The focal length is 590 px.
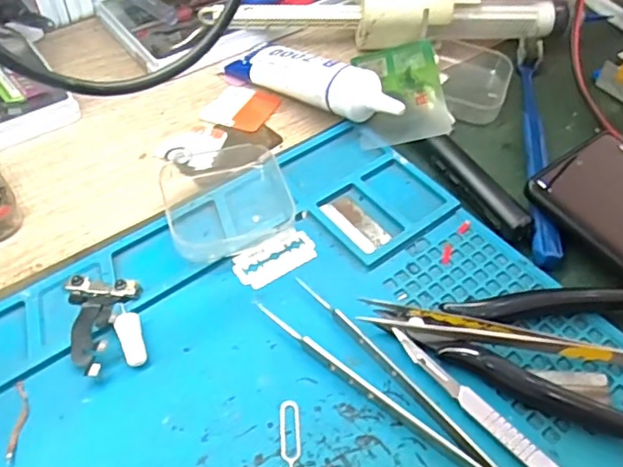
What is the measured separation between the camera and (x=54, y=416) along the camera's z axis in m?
0.244

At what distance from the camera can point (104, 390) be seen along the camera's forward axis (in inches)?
9.93

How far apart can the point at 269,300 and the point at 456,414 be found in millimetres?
98

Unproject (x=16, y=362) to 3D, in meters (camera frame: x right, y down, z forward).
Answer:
(-0.127, 0.055, 0.256)

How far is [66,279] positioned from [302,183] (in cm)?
13.1

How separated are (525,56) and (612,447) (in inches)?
10.23

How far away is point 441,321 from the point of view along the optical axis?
271 millimetres

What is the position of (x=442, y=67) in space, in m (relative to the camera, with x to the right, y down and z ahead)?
(0.090, -0.115, 0.411)

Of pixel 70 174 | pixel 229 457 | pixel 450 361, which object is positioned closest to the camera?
pixel 229 457

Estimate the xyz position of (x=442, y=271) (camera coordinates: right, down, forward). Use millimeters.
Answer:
(66, 19, 300)

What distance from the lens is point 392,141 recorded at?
0.351 m

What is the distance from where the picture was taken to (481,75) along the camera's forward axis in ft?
1.341

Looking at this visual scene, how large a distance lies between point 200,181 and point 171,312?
92mm

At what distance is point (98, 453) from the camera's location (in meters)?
0.235

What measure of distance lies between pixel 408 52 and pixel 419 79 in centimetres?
2.6

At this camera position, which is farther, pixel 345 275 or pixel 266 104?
pixel 266 104

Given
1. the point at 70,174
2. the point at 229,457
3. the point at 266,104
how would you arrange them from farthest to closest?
1. the point at 266,104
2. the point at 70,174
3. the point at 229,457

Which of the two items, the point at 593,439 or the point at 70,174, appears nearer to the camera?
the point at 593,439

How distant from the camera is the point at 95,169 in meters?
0.340

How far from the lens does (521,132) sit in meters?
0.366

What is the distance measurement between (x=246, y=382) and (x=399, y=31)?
255 millimetres

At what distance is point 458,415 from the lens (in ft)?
0.816

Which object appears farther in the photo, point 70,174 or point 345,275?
point 70,174
